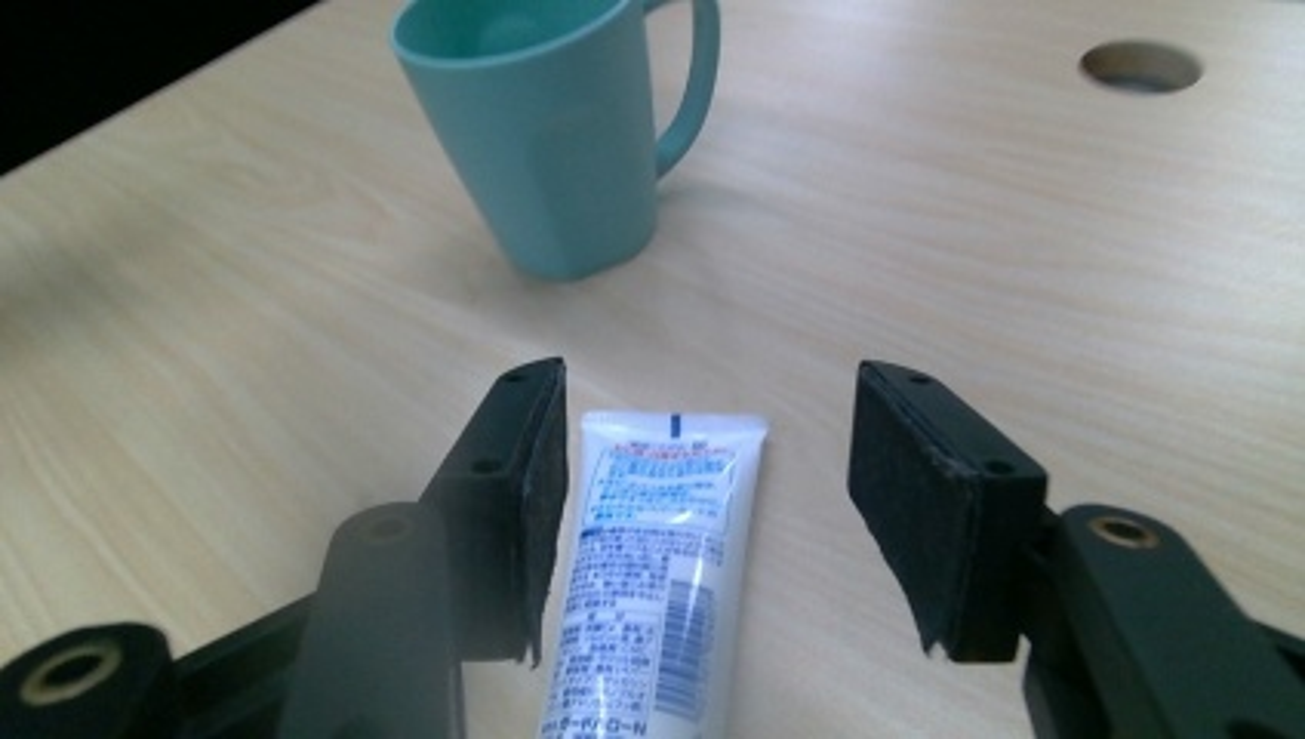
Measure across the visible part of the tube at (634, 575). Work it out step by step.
Physical size: about 4.7 cm
Edge pixels: (567, 566), (741, 590)
Apparent size = sqrt((741 - 567)^2 + (590 - 566)^2) = 176 px
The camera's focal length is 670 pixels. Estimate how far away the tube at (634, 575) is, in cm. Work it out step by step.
Depth = focal length * physical size / apparent size = 670 * 4.7 / 176 = 17.9 cm
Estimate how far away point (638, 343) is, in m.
0.255
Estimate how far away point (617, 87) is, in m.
0.219
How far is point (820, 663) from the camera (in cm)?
17.6
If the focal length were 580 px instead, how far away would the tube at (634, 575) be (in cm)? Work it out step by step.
Depth = focal length * physical size / apparent size = 580 * 4.7 / 176 = 15.5 cm
